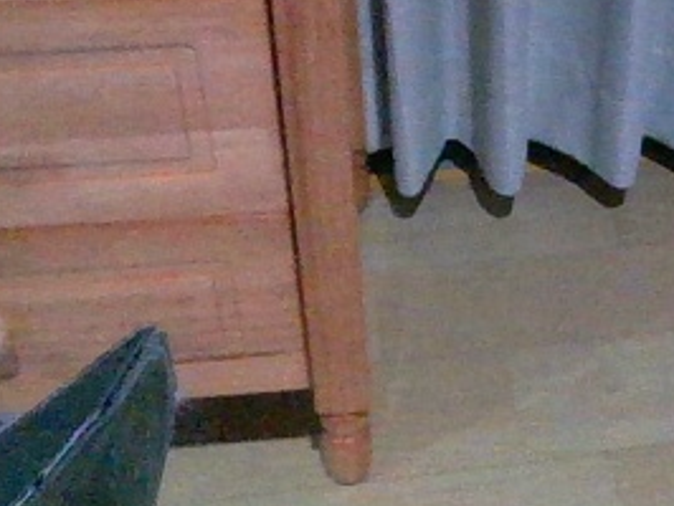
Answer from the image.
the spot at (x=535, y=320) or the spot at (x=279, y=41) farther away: the spot at (x=535, y=320)
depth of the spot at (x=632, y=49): 90 centimeters
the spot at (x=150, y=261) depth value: 66 centimeters
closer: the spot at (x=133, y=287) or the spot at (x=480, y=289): the spot at (x=133, y=287)
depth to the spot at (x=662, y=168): 112 centimeters
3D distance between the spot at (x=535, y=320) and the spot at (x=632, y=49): 27 centimeters
